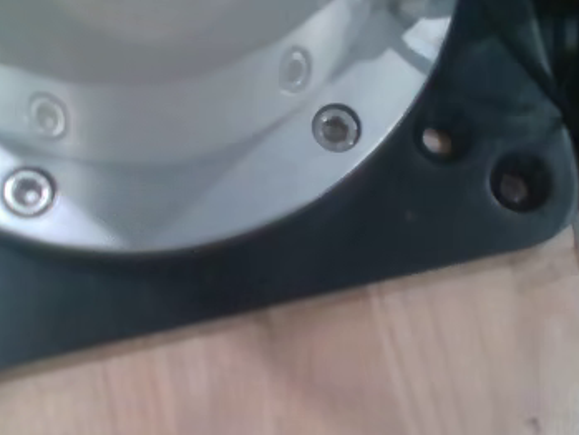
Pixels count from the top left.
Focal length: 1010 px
- farther from lens, the dark base plate at [274, 249] or point [37, 43]: The dark base plate at [274, 249]
- point [556, 224] camera distance: 7.8 inches
- camera proximity point [133, 253] vs point [201, 133]: Point [201, 133]
- camera depth of point [274, 381]: 7.5 inches
- sensor-to-point [559, 210] distance: 7.8 inches
